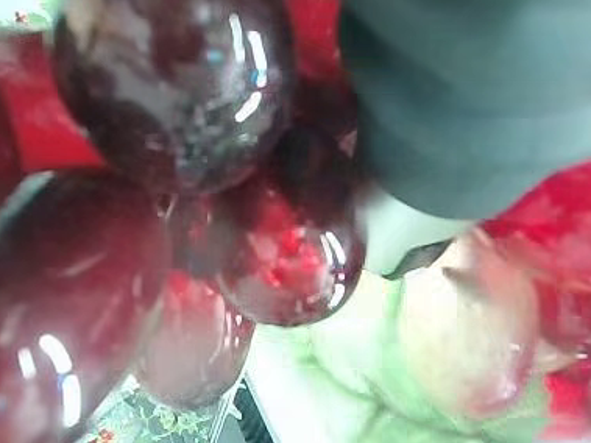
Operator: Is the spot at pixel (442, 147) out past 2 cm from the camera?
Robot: Yes.
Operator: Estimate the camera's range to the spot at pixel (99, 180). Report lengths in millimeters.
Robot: Roughly 62 mm.
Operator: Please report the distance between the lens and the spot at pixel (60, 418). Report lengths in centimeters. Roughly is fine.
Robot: Roughly 5 cm.
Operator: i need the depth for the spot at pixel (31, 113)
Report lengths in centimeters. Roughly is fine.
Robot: Roughly 7 cm.
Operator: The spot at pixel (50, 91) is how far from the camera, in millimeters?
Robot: Roughly 67 mm.
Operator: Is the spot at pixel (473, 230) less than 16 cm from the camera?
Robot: Yes.
